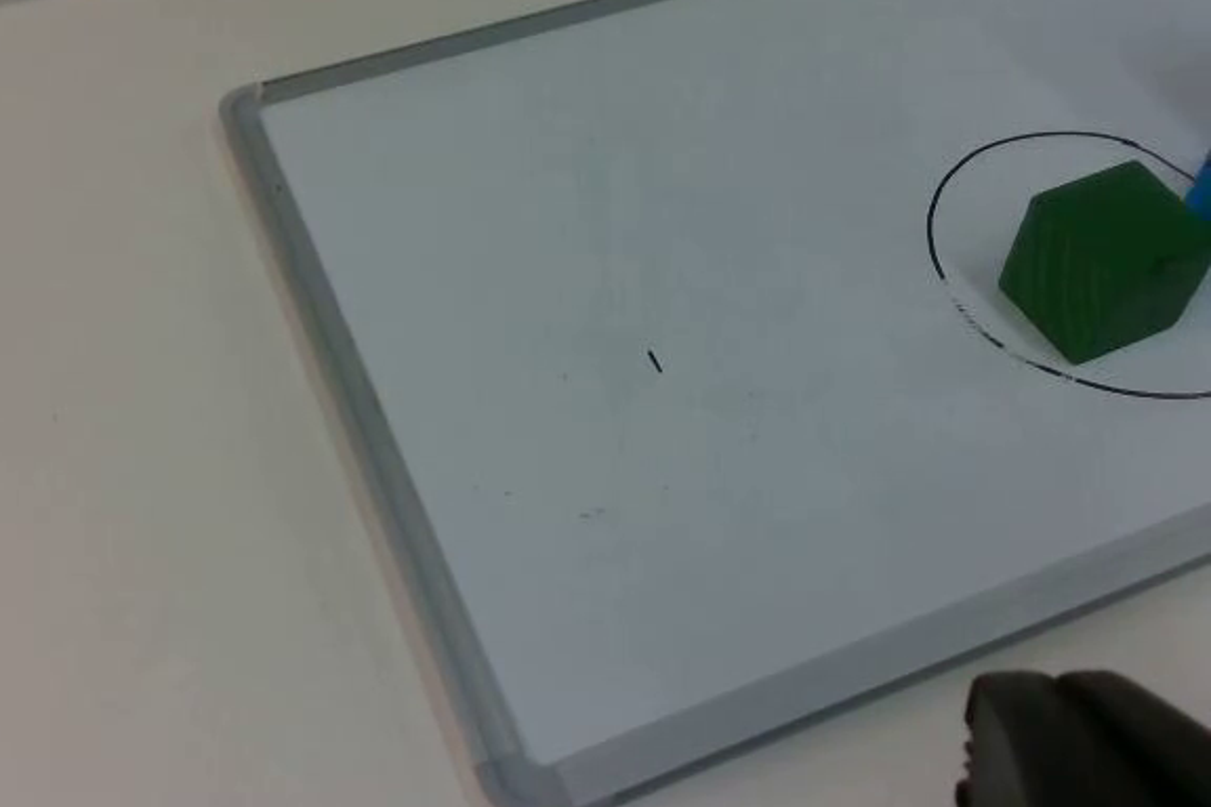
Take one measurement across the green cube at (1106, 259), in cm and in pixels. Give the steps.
Real span ≈ 7.4 cm
Edges: (1041, 195), (1171, 324)
Apparent span = √((1171 − 1041)² + (324 − 195)²) = 183 px
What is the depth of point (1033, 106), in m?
0.601
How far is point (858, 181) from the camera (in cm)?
56.9
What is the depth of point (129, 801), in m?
0.396
